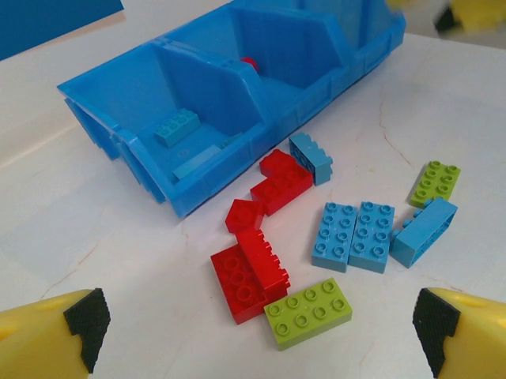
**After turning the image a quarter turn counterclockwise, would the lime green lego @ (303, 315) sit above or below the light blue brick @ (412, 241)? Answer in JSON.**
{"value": "below"}

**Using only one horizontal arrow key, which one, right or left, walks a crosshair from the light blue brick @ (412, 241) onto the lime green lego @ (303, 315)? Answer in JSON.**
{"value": "left"}

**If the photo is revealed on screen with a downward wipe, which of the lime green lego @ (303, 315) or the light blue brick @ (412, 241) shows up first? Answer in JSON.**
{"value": "the light blue brick"}

